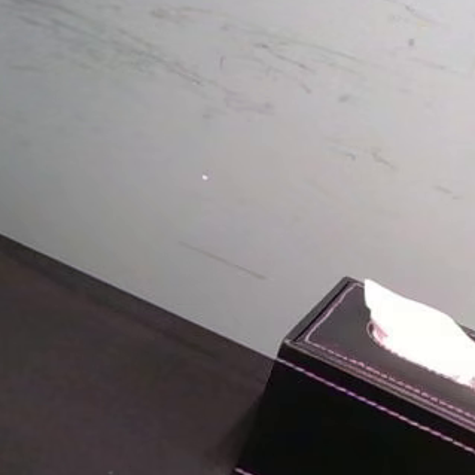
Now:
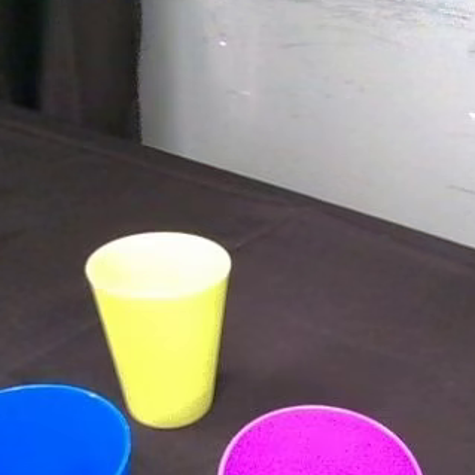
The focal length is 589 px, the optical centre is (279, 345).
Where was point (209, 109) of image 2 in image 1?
out of view
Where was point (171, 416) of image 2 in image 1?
out of view
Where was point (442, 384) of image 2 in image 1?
[100, 474]
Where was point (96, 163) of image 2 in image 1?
out of view
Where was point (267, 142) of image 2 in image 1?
out of view
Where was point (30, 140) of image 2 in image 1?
out of view
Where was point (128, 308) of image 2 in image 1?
out of view
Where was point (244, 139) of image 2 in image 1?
out of view
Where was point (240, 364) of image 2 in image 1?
out of view
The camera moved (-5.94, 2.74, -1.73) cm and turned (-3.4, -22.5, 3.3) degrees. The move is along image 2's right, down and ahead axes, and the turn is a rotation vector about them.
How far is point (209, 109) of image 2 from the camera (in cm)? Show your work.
Match in image 1: out of view, so can't triangulate
Depth ≈ 93.5 cm
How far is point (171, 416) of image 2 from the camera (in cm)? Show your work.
Match in image 1: out of view, so can't triangulate
Depth ≈ 28.8 cm
